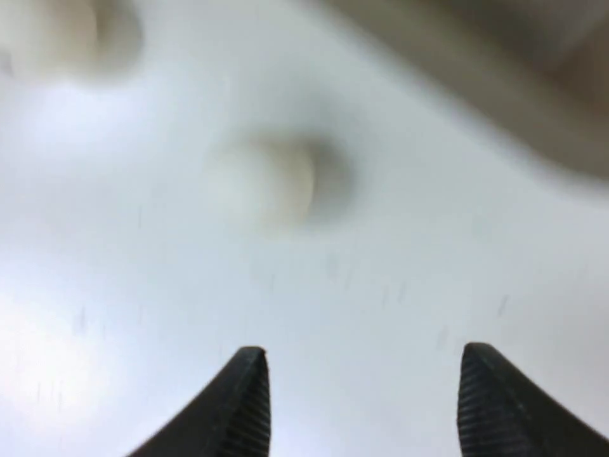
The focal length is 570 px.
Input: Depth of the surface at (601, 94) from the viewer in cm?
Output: 18.8 cm.
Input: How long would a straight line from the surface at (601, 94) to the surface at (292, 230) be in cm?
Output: 12.4 cm.
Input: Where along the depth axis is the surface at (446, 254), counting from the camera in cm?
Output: 22.9 cm.
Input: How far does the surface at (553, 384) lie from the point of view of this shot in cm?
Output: 22.9 cm.
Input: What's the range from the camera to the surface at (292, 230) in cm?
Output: 23.8 cm.
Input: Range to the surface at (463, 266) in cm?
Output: 22.8 cm.
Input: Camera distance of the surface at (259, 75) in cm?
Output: 23.3 cm.
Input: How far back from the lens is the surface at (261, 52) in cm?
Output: 23.2 cm.
